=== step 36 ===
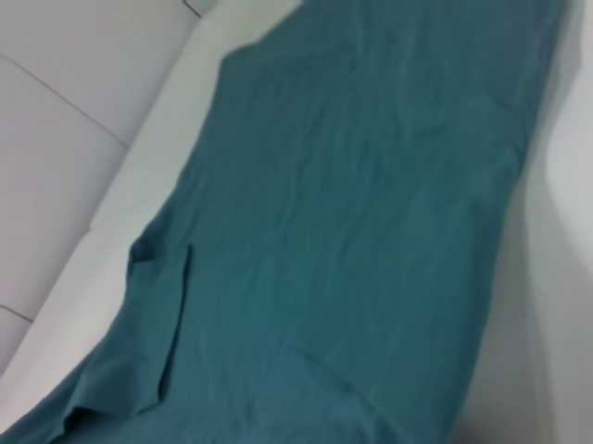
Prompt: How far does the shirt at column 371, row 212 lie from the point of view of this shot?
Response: 15.8 in

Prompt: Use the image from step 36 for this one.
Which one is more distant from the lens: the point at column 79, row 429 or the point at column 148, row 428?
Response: The point at column 79, row 429

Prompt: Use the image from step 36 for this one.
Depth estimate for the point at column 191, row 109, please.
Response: 36.6 in

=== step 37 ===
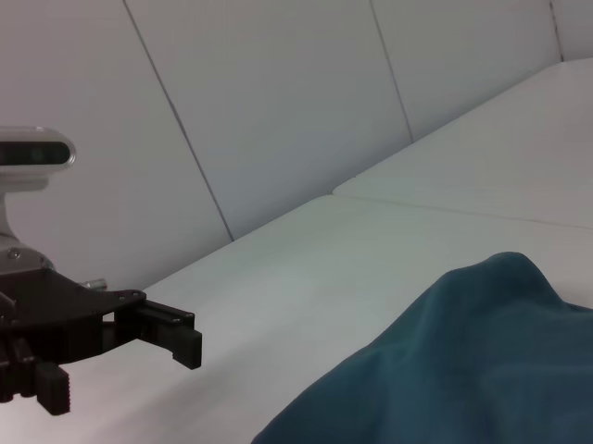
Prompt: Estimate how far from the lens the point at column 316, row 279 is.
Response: 25.1 in

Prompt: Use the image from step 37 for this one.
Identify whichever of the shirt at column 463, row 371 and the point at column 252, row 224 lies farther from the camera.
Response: The point at column 252, row 224

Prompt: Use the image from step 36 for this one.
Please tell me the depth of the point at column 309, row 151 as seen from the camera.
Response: 20.6 in

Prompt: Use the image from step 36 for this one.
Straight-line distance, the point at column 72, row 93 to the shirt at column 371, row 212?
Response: 34.2 in

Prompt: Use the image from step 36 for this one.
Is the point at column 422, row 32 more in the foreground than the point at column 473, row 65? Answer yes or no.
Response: No

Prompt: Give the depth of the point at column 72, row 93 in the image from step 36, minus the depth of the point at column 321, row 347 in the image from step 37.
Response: 22.9 in

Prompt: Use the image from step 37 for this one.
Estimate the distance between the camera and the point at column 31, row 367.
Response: 11.9 in

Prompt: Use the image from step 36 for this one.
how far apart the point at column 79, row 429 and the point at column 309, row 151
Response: 13.3 in

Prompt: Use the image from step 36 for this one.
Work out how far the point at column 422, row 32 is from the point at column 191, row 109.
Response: 20.6 in

